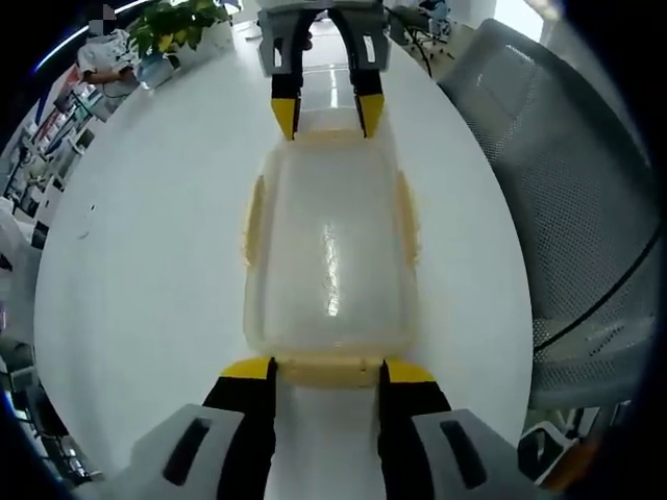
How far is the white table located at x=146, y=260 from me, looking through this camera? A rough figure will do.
0.16 meters from the camera.
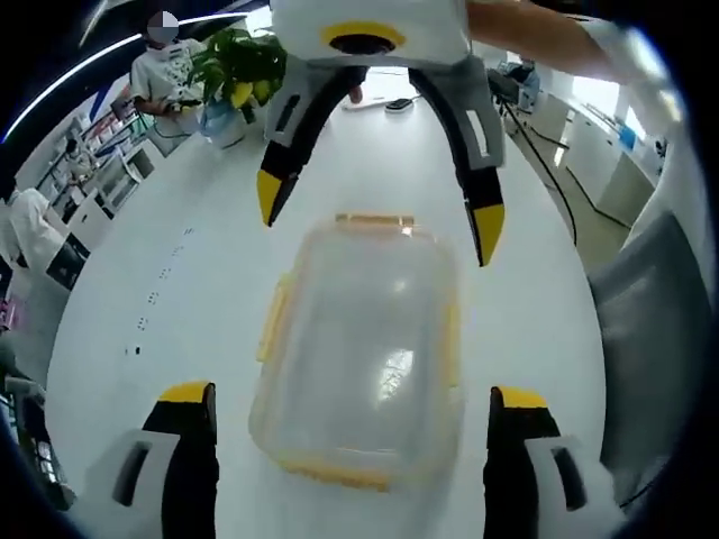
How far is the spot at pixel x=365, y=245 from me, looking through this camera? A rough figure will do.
0.26 meters from the camera.
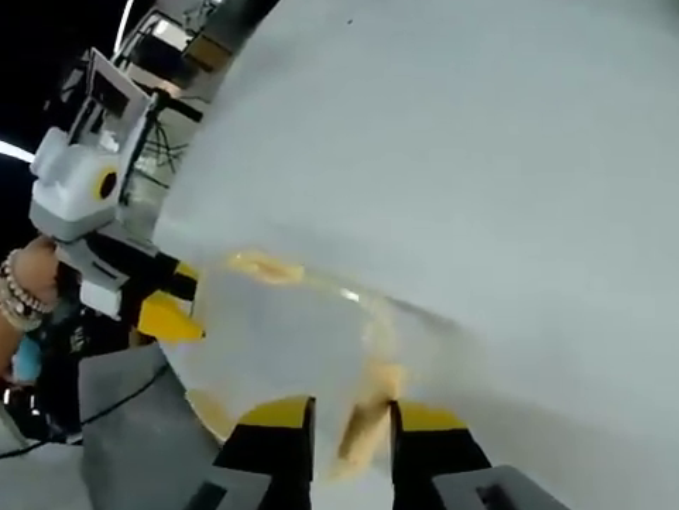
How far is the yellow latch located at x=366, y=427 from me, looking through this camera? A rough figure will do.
0.11 meters from the camera.
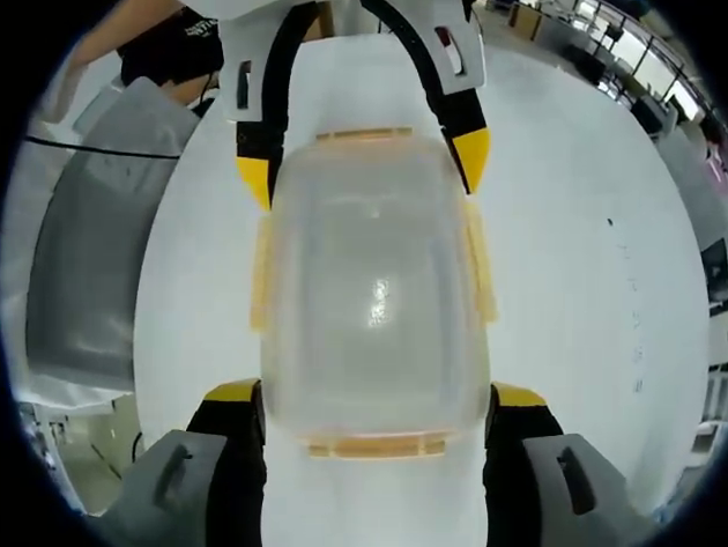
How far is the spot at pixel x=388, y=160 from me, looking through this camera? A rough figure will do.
0.15 meters from the camera.
